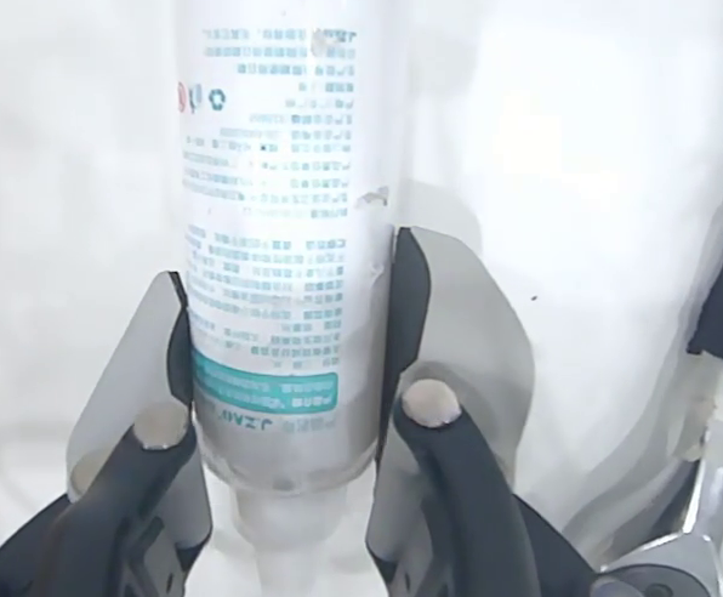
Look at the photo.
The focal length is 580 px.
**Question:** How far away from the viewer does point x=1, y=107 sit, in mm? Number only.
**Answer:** 144

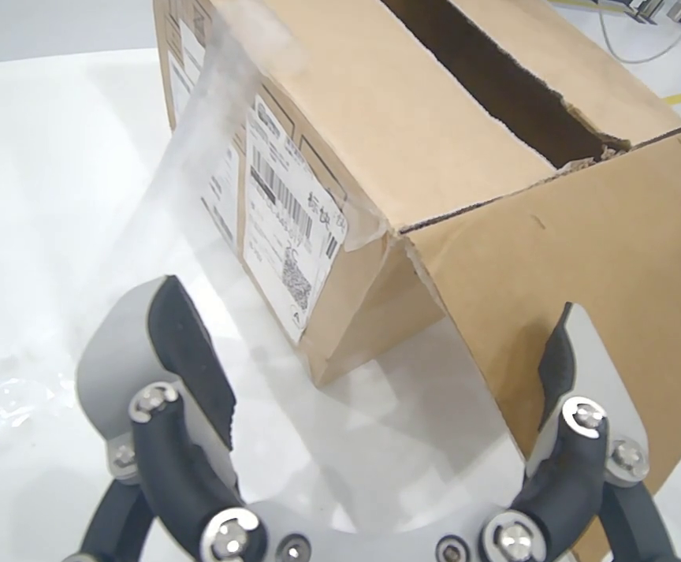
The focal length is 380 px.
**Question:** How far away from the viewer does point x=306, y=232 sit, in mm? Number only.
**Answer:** 174

